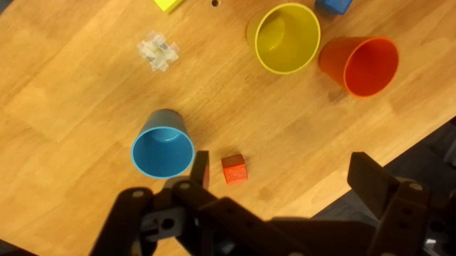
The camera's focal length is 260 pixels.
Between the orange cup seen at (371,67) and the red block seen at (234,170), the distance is 10.1 inches.
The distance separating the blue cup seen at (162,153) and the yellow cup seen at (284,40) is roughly 9.4 inches.
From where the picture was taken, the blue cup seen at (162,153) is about 15.2 inches away.
